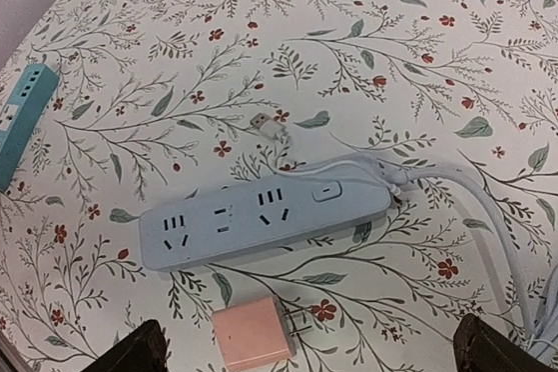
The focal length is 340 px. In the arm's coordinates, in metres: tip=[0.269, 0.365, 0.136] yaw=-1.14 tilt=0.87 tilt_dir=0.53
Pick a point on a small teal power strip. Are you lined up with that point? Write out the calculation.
Small teal power strip: pixel (8, 140)
Spot straight below the gripper: (332, 326)
Error right in the picture ≈ -0.348 m
Error up in the picture ≈ 0.159 m
Picture right, in the arm's axes = (cos(yaw), sin(yaw)) = (cos(-1.14), sin(-1.14)) = (0.418, -0.909)
Picture up, in the arm's axes = (-sin(yaw), cos(yaw)) = (0.909, 0.418)
Move = error right × picture right + error up × picture up = -0.348 × (0.418, -0.909) + 0.159 × (0.909, 0.418) = (-0.001, 0.383) m
Goal = tip + move = (0.269, 0.365) + (-0.001, 0.383) = (0.268, 0.748) m
Distance to move = √((-0.001)² + 0.383²) = 0.383 m
Lined up (within 0.02 m)? 0.383 ≥ 0.02, so no
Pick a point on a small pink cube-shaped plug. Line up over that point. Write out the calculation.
Small pink cube-shaped plug: pixel (252, 337)
Spot straight below the gripper: (332, 326)
Error right in the picture ≈ -0.047 m
Error up in the picture ≈ -0.006 m
Picture right, in the arm's axes = (cos(yaw), sin(yaw)) = (cos(-1.14), sin(-1.14)) = (0.418, -0.909)
Picture up, in the arm's axes = (-sin(yaw), cos(yaw)) = (0.909, 0.418)
Move = error right × picture right + error up × picture up = -0.047 × (0.418, -0.909) + (-0.006) × (0.909, 0.418) = (-0.025, 0.040) m
Goal = tip + move = (0.269, 0.365) + (-0.025, 0.040) = (0.244, 0.405) m
Distance to move = √((-0.025)² + 0.040²) = 0.047 m
Already lined up (within 0.02 m)? 0.047 ≥ 0.02, so no
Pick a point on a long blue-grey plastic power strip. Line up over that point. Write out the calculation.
Long blue-grey plastic power strip: pixel (241, 220)
Spot straight below the gripper: (332, 326)
Error right in the picture ≈ -0.055 m
Error up in the picture ≈ 0.068 m
Picture right, in the arm's axes = (cos(yaw), sin(yaw)) = (cos(-1.14), sin(-1.14)) = (0.418, -0.909)
Picture up, in the arm's axes = (-sin(yaw), cos(yaw)) = (0.909, 0.418)
Move = error right × picture right + error up × picture up = -0.055 × (0.418, -0.909) + 0.068 × (0.909, 0.418) = (0.039, 0.078) m
Goal = tip + move = (0.269, 0.365) + (0.039, 0.078) = (0.308, 0.443) m
Distance to move = √(0.039² + 0.078²) = 0.087 m
Already lined up (within 0.02 m)? 0.087 ≥ 0.02, so no
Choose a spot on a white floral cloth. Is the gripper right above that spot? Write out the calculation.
White floral cloth: pixel (420, 47)
Spot straight below the gripper: (332, 326)
Error right in the picture ≈ 0.093 m
Error up in the picture ≈ 0.227 m
Picture right, in the arm's axes = (cos(yaw), sin(yaw)) = (cos(-1.14), sin(-1.14)) = (0.418, -0.909)
Picture up, in the arm's axes = (-sin(yaw), cos(yaw)) = (0.909, 0.418)
Move = error right × picture right + error up × picture up = 0.093 × (0.418, -0.909) + 0.227 × (0.909, 0.418) = (0.245, 0.010) m
Goal = tip + move = (0.269, 0.365) + (0.245, 0.010) = (0.514, 0.375) m
Distance to move = √(0.245² + 0.010²) = 0.245 m
Lined up (within 0.02 m)? 0.245 ≥ 0.02, so no
